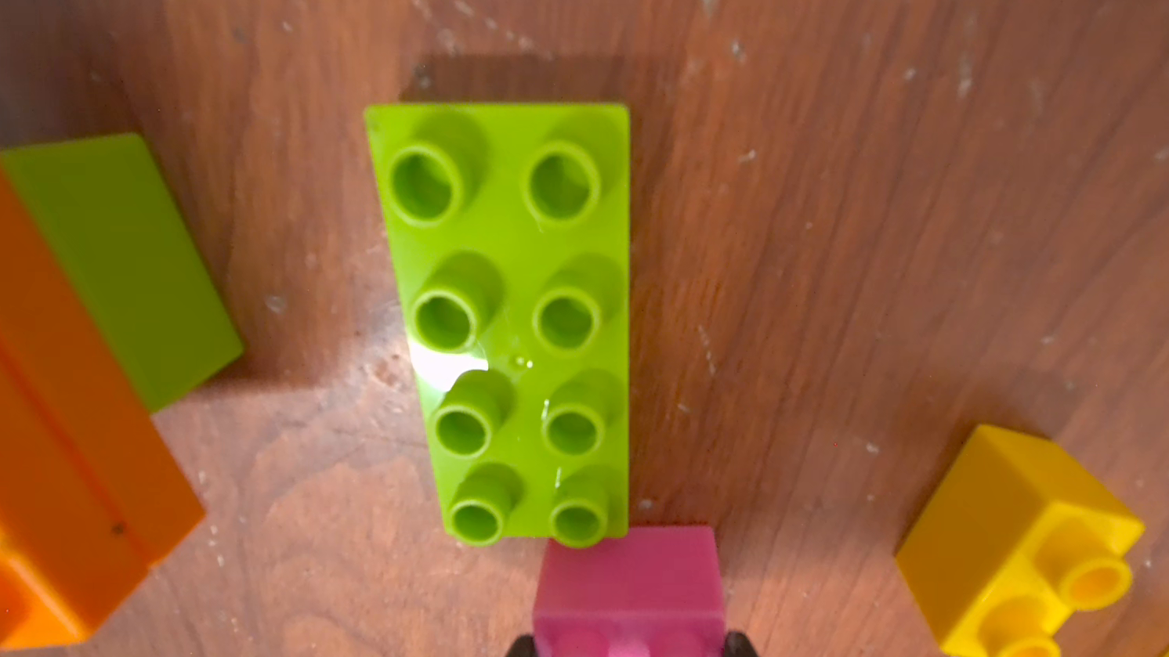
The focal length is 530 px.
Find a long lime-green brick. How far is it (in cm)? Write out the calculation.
Position in the image: (511, 313)
Edges: (497, 105), (497, 539)
Apparent size = 539 - 105 = 434 px
Real size ≈ 5.7 cm
Depth = focal length × real size / apparent size = 530 × 5.7 / 434 = 7.0 cm
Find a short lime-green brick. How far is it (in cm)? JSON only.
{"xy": [121, 257], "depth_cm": 6.8}
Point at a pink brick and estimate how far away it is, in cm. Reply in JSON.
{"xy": [631, 598], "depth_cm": 8.6}
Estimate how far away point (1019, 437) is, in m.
0.09
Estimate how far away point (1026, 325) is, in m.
0.08
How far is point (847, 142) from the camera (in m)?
0.07
